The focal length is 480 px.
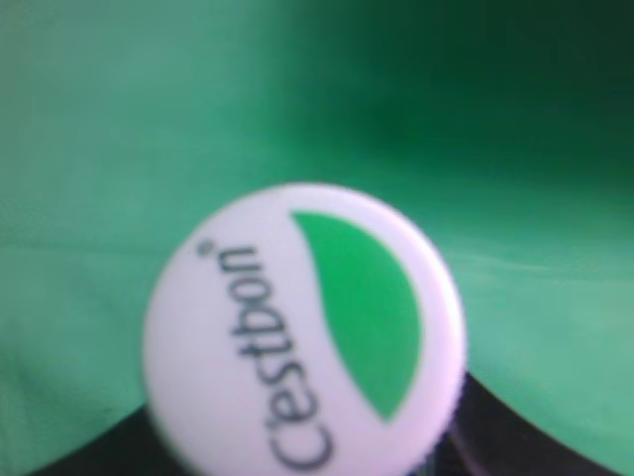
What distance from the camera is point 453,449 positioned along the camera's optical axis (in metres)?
0.066

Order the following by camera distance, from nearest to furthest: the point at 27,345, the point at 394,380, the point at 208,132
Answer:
the point at 394,380, the point at 27,345, the point at 208,132

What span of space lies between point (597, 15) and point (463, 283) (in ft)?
0.747

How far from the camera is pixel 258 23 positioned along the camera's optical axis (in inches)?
12.08

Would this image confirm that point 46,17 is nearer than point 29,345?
No

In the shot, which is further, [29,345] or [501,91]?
[501,91]

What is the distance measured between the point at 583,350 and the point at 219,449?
0.251 metres

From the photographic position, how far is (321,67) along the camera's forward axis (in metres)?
0.300

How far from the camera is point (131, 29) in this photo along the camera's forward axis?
0.962 feet

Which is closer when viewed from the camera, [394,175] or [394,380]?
[394,380]

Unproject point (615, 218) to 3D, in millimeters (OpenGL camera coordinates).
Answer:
(171, 3, -284)

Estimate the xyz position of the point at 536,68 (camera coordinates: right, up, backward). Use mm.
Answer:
(141, 101, -318)

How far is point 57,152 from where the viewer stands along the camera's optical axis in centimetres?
26.1

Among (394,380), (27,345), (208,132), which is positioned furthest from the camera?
(208,132)

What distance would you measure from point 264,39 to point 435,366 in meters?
0.279

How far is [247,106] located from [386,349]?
0.796 ft

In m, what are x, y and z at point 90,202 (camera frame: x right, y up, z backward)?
(-0.119, 0.011, -0.253)

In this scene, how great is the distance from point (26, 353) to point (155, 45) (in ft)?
0.598

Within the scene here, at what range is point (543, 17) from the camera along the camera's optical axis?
335 millimetres

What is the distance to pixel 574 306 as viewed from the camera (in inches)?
10.32

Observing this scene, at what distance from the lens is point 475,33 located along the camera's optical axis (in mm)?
324

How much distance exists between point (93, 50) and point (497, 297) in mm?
267

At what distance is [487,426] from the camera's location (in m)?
0.073
